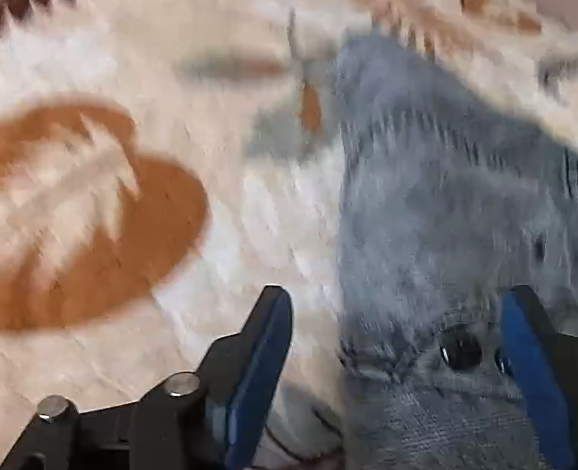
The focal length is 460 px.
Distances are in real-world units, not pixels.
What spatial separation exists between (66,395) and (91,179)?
0.285 feet

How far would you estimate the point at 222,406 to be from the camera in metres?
0.079

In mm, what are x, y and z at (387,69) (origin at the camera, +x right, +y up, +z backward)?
(44, 76, -198)

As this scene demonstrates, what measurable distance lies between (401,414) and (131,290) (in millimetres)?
98

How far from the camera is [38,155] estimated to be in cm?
17.4

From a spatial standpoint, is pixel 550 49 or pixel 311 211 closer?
pixel 311 211

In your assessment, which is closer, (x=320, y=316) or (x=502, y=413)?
(x=502, y=413)

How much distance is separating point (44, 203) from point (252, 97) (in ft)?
0.406

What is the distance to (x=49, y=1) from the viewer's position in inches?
9.11

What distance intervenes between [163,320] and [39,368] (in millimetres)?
48

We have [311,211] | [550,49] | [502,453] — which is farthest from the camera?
[550,49]

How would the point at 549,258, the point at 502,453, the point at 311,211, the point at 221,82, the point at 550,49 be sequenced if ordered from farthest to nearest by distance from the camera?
the point at 550,49 → the point at 221,82 → the point at 311,211 → the point at 549,258 → the point at 502,453

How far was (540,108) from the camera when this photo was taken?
1.116 ft

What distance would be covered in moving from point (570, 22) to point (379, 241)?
2.260 feet

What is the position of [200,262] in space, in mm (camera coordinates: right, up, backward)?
(-34, -11, -172)

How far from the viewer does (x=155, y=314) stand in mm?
154

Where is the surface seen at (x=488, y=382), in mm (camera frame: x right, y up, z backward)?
(57, -46, -123)

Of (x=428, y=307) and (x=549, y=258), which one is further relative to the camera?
(x=549, y=258)

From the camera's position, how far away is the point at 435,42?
34.2 cm

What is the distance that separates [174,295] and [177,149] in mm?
72

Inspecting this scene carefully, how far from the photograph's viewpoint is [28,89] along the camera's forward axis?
0.190 metres

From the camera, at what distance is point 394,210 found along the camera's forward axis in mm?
158

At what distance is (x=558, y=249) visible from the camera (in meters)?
0.166
